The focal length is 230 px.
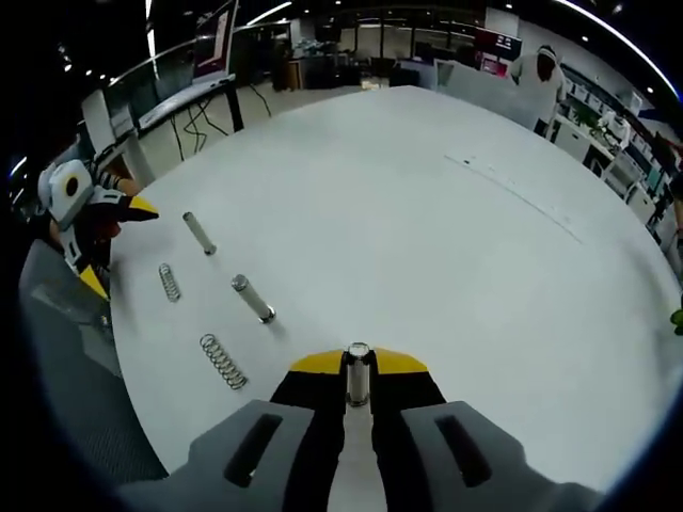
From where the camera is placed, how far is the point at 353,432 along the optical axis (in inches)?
4.74

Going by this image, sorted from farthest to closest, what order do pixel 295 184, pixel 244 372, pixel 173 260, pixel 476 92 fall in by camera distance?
pixel 476 92, pixel 295 184, pixel 173 260, pixel 244 372

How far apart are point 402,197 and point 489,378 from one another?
223mm

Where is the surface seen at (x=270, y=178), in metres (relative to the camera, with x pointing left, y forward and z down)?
(0.118, 0.313, -0.112)

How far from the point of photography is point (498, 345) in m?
0.152

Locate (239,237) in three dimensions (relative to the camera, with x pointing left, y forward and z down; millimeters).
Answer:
(126, 239, -18)

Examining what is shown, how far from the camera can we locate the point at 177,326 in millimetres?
169

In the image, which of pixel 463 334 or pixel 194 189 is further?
pixel 194 189

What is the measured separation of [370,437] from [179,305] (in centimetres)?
21.6

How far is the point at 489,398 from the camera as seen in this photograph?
4.90 inches

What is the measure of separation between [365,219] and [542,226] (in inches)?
10.61

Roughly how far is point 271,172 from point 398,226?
218mm

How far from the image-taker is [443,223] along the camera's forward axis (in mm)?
244

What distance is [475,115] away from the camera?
572 mm

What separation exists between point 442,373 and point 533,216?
0.279 metres

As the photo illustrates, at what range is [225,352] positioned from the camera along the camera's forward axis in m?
0.157

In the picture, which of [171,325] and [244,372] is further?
[171,325]

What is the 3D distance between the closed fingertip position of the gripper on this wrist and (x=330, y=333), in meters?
0.048

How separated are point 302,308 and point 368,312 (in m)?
0.055

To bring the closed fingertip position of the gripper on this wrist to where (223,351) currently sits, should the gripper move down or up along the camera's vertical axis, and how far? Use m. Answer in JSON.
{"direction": "down", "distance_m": 0.022}

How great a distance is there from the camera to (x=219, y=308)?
183mm

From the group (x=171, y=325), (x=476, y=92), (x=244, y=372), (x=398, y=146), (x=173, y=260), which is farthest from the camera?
(x=476, y=92)

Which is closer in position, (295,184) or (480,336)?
(480,336)

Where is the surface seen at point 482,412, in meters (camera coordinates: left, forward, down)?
(-0.103, 0.118, 0.122)

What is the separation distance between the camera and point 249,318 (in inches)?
7.00

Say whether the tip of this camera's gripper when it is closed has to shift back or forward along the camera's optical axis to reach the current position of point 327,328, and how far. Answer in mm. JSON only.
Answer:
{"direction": "forward", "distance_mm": 48}

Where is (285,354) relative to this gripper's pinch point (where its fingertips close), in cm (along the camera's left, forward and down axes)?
(5.4, 3.4, 1.7)
